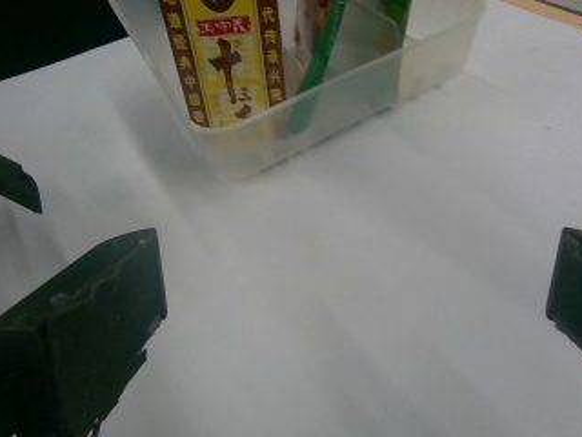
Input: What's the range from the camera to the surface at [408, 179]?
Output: Approximately 0.25 m.
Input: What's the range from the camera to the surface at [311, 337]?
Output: Approximately 0.19 m.
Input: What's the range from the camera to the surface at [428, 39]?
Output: Approximately 0.25 m.
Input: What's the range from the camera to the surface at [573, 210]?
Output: Approximately 0.21 m.
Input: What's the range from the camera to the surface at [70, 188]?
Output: Approximately 0.28 m.
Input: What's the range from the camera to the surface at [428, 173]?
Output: Approximately 0.25 m.
